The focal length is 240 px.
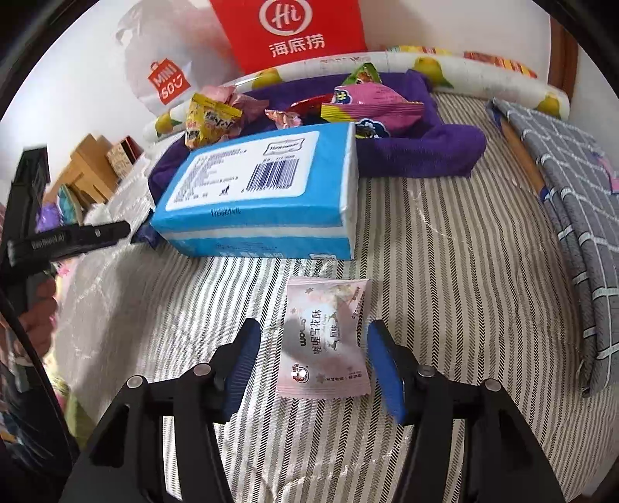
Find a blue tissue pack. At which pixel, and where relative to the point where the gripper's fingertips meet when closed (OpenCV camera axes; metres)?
(263, 193), offset (-0.031, -0.077, 0.001)

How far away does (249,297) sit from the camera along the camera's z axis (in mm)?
166

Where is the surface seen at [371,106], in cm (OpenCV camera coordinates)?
(5.1, -13.9, 17.3)

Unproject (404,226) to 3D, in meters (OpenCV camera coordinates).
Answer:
(0.067, -0.027, 0.167)

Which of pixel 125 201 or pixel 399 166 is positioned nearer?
pixel 399 166

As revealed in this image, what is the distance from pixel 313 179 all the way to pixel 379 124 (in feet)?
0.37

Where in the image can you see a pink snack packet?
[327, 341]

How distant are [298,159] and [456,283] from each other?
0.13 m

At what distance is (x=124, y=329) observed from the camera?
0.18m

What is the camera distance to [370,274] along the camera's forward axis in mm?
156

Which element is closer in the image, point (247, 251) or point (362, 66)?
point (247, 251)

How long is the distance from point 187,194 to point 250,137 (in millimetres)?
68

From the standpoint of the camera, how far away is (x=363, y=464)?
0.10 m

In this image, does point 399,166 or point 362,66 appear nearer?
point 399,166

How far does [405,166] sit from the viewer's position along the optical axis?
178 millimetres

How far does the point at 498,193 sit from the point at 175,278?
30.8cm

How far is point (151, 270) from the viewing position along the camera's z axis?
0.21m

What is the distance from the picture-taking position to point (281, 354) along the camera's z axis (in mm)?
140

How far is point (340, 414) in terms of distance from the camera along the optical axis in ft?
0.38

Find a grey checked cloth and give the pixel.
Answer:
[572, 201]
